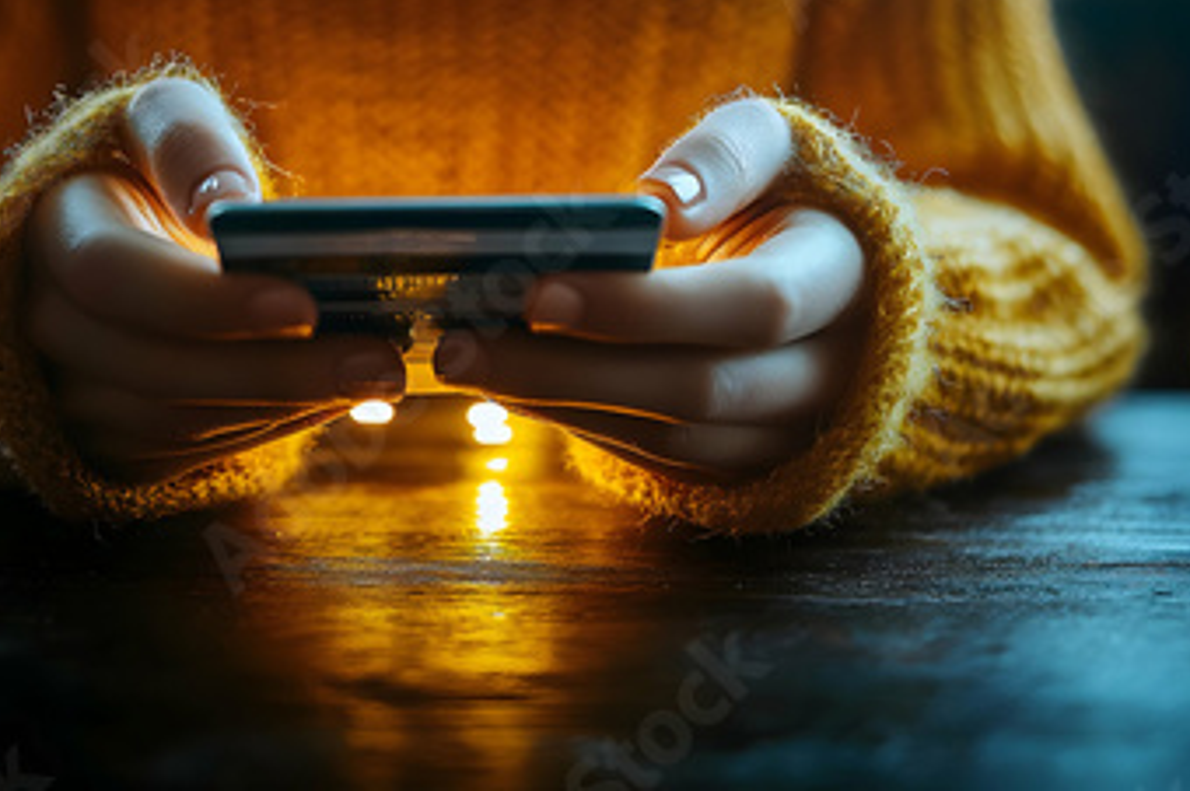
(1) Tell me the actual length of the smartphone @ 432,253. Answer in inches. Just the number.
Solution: 5.1
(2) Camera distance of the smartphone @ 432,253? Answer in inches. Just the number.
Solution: 20.6
